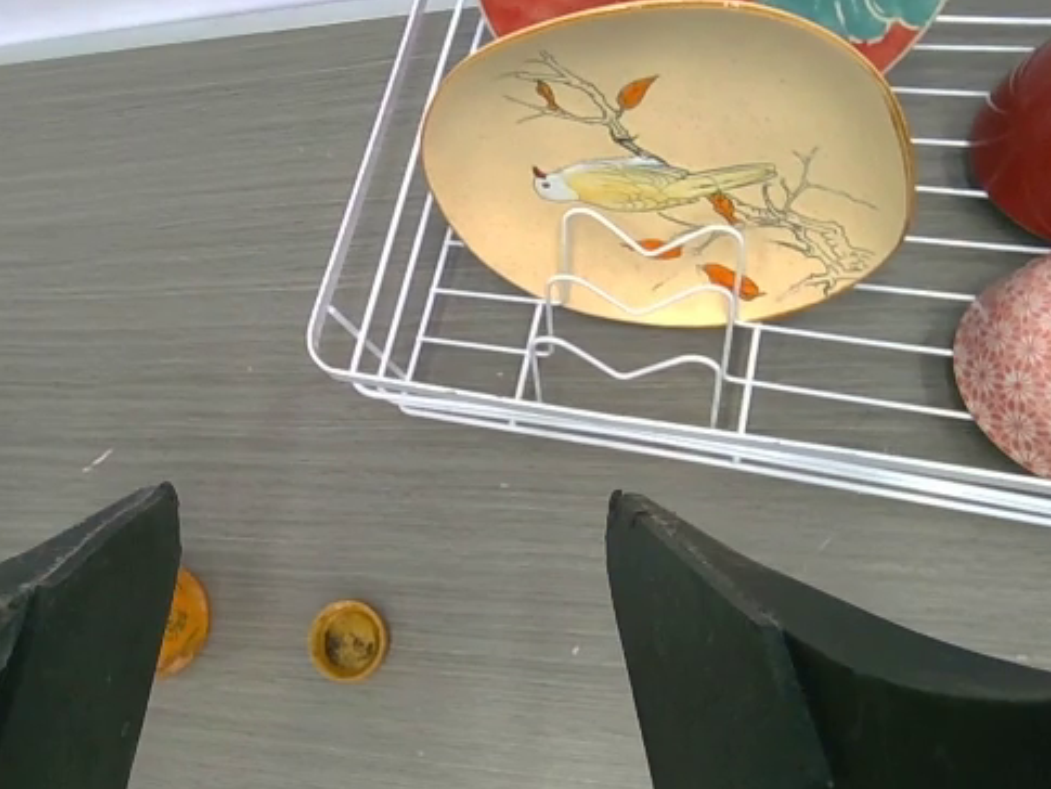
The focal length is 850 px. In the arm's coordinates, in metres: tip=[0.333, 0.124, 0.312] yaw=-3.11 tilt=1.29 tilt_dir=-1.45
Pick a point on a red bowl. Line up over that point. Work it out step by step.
Red bowl: at (1032, 131)
Spot straight below the gripper: (571, 672)
Gap right in the image ≈ 0.231 m
Gap up in the image ≈ 0.224 m
Image right, in the arm's axes = (cos(yaw), sin(yaw)) = (cos(-3.11), sin(-3.11)) = (-1.000, -0.032)
Image up, in the arm's axes = (-sin(yaw), cos(yaw)) = (0.032, -1.000)
Move = gap right × image right + gap up × image up = 0.231 × (-1.000, -0.032) + 0.224 × (0.032, -1.000) = (-0.224, -0.231) m
New position = tip + move = (0.333, 0.124) + (-0.224, -0.231) = (0.109, -0.107) m
Distance to move = √((-0.224)² + (-0.231)²) = 0.322 m
Lined up already (within 0.02 m)? 0.322 ≥ 0.02, so no
